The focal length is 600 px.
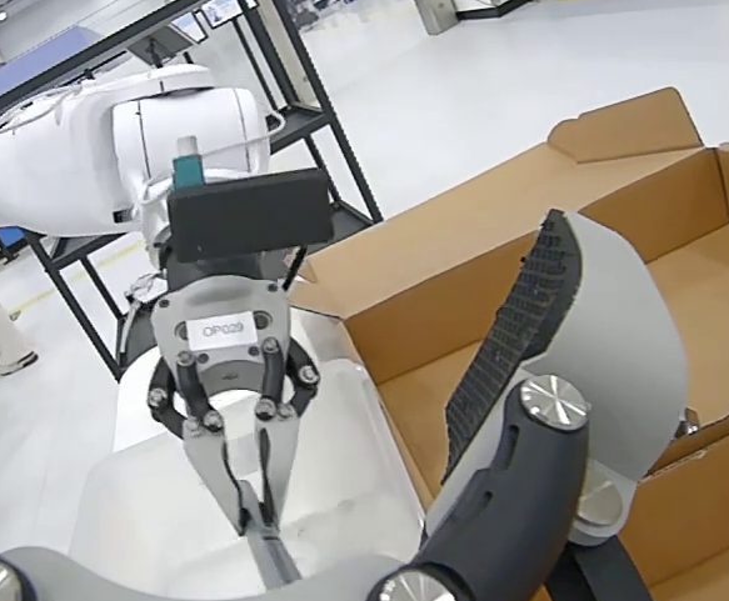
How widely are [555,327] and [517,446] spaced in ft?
0.07

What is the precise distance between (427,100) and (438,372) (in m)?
3.32

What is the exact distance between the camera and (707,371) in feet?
1.38

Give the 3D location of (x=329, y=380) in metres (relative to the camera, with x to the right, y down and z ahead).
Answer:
(-0.027, 0.052, 0.399)

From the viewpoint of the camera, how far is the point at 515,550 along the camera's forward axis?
77 mm

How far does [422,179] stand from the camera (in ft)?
8.86

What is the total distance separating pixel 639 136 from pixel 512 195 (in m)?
0.14

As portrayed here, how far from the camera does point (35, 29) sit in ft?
16.56

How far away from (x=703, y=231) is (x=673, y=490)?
0.934 feet

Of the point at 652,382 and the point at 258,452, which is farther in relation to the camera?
the point at 258,452

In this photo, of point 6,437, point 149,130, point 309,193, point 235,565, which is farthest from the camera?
point 6,437

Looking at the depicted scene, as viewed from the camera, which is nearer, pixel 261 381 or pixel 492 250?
pixel 261 381

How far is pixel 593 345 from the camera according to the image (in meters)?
0.09

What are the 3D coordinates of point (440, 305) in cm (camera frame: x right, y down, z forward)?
(5.3, 0.6, 50.4)

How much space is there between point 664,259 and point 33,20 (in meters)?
6.19

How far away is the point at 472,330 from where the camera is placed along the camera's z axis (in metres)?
0.52

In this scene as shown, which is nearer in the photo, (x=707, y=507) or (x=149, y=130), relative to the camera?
(x=707, y=507)

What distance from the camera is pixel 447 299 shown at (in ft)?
1.65

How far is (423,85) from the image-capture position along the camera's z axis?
390.1 cm

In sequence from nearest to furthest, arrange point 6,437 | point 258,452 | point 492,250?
1. point 258,452
2. point 492,250
3. point 6,437

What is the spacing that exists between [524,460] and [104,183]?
0.39m

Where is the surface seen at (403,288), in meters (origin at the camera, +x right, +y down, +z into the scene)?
(0.024, -0.008, 0.496)

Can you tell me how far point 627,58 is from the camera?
114.45 inches
